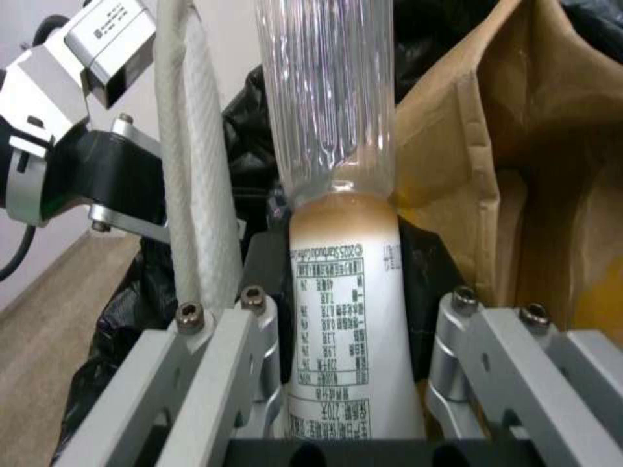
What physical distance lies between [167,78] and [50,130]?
0.070 m

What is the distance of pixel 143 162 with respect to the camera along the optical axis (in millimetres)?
165

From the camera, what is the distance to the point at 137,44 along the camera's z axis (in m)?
0.175

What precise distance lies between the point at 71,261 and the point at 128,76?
89.9 centimetres

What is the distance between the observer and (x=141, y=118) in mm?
852

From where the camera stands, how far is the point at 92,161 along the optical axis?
0.154 m

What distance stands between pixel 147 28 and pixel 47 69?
0.053 m

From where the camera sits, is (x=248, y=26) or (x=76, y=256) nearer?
(x=248, y=26)

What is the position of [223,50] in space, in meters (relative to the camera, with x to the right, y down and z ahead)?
(-0.197, -0.306, 0.702)

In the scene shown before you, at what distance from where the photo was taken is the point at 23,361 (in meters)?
0.656

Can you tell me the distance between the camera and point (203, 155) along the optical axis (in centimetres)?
12.0

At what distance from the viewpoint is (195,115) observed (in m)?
0.119

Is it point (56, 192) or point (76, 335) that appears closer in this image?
point (56, 192)

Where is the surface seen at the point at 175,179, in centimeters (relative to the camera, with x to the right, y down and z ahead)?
(-4.9, -1.5, 11.4)

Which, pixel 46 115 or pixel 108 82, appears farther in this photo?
pixel 108 82

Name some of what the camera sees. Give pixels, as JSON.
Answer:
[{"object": "brown paper bag", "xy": [520, 162]}, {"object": "clear plastic bottle", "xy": [350, 323]}]

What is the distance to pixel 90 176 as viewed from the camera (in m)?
0.154
